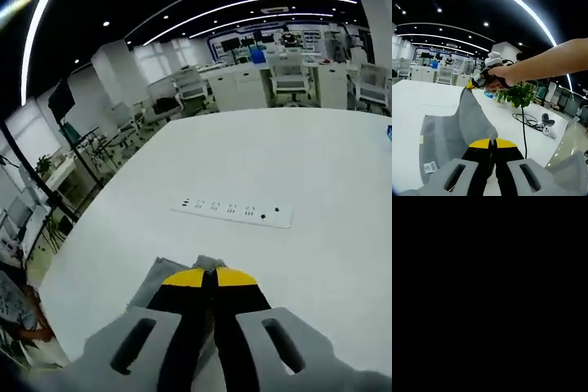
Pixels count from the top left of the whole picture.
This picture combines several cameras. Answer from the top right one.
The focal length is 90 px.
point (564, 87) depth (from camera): 15.4 ft
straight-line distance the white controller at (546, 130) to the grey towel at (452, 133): 2.0 ft
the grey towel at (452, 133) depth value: 1.1 ft
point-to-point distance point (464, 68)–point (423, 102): 11.6 ft
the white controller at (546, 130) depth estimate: 1.7 ft
